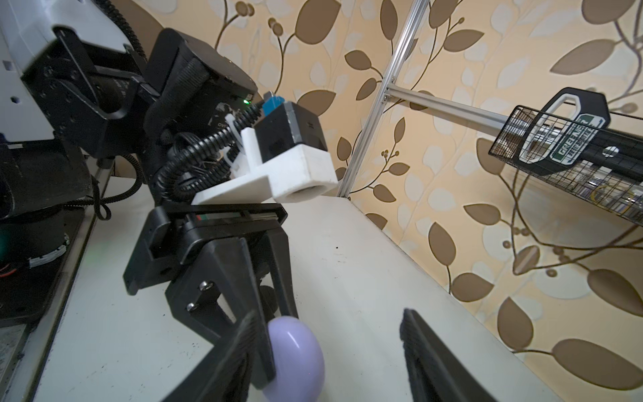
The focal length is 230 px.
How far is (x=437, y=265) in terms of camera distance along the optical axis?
660mm

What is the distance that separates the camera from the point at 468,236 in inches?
23.80

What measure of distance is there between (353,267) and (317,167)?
456mm

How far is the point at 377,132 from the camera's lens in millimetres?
873

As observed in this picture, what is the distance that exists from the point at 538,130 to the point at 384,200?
1.561ft

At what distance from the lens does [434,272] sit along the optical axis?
2.174 feet

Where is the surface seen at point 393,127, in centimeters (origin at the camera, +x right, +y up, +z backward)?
(23.0, 22.9, -82.1)

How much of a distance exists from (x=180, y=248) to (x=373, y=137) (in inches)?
32.95

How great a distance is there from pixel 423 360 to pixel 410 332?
0.012m

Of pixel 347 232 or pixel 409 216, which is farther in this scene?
pixel 409 216

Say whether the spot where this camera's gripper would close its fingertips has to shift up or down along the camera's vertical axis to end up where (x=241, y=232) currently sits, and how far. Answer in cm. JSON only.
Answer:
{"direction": "up", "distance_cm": 2.7}

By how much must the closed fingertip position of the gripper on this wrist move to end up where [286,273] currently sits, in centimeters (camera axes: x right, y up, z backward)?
(-3.1, -0.3, -6.9)

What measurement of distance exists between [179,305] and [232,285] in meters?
0.046

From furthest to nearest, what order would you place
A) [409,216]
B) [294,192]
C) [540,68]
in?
1. [409,216]
2. [540,68]
3. [294,192]

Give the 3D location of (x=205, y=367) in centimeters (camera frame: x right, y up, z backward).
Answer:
(-3.5, -4.5, -6.3)

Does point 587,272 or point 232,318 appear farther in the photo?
point 587,272

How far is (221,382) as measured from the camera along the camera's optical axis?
65mm

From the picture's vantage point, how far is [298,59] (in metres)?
0.647

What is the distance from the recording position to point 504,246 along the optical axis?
54.2 cm

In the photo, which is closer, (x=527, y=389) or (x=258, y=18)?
(x=527, y=389)

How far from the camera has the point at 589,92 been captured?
0.347m

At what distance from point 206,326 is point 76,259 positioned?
31.8cm

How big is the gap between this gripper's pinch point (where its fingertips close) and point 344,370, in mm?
292

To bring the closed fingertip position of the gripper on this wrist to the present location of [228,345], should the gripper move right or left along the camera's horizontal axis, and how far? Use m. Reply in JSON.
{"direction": "left", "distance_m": 0.031}

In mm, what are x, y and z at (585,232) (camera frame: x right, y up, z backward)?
(504, -70, -444)

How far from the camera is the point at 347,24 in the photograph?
67.6cm

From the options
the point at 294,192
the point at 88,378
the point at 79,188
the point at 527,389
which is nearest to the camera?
the point at 294,192
